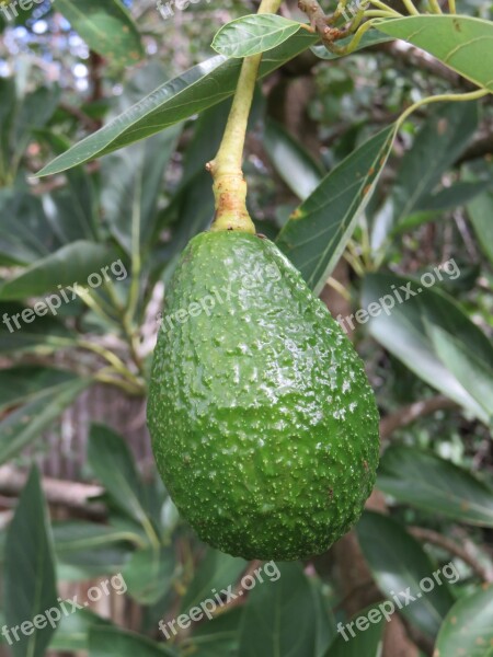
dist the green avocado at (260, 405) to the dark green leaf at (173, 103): 10cm
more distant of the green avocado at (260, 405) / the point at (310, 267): the point at (310, 267)
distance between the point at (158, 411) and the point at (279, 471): 5cm
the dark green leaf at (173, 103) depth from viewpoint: 39cm
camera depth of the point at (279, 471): 38cm
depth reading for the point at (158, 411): 40cm
